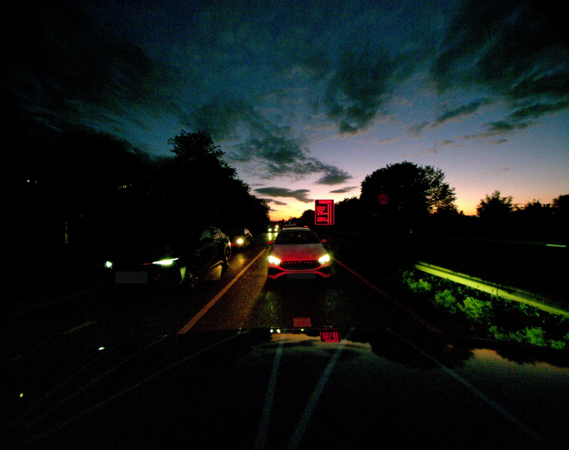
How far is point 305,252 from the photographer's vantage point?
226 inches

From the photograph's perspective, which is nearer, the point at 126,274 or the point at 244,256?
the point at 126,274

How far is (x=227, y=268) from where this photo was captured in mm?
7773

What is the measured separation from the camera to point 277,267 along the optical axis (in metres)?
5.10

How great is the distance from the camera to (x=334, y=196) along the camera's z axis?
26.0 m

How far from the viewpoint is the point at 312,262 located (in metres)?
5.07

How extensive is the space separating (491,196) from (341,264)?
34.7 metres

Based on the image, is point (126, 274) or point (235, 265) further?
point (235, 265)

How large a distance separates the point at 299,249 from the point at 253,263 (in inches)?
141

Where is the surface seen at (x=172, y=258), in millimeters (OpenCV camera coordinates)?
(-2657, 729, 4693)

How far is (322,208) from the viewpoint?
86.0 feet

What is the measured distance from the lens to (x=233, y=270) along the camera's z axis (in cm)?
761

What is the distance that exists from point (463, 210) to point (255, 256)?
76786mm

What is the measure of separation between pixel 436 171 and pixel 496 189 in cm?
887

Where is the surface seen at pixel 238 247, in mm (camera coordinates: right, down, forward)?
(-2954, 1237, 12464)

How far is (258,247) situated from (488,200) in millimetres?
35389

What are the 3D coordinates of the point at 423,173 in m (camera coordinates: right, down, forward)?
(19.81, -7.65, 28.75)

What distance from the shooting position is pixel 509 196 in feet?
92.9

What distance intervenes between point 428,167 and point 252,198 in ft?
150

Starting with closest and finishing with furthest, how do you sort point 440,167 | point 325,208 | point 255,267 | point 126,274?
point 126,274, point 255,267, point 325,208, point 440,167

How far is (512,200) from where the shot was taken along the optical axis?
27396 mm

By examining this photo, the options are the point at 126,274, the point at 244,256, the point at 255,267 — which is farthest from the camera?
the point at 244,256
